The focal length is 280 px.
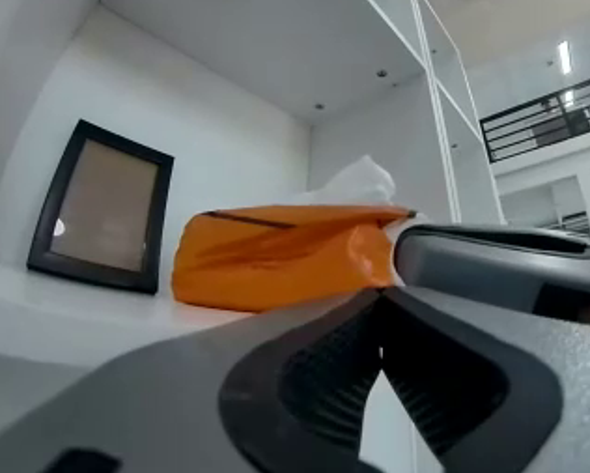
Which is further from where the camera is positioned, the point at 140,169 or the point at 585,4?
the point at 585,4

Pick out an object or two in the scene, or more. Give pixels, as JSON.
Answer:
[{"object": "pack", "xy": [279, 257]}]

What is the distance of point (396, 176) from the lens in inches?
13.36

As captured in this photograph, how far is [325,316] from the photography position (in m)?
0.09

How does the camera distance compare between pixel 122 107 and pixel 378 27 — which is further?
pixel 122 107

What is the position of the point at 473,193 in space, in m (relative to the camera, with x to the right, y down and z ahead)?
(0.368, -0.074, 0.508)

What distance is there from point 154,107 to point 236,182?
14.3cm

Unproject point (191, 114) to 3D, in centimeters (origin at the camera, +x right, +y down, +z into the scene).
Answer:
(-14.3, -15.1, 35.3)

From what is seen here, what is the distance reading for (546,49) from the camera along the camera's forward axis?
9.033ft

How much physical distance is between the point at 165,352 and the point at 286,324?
1.34 inches

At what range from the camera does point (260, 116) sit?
425 mm

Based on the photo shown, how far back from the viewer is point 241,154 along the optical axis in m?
0.40

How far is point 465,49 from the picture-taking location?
3289mm

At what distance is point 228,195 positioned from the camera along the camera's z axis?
1.266ft

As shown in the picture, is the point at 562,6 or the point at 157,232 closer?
the point at 157,232

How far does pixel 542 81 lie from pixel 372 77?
5357 mm

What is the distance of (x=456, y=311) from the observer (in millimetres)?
84

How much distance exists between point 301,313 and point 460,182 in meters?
0.57
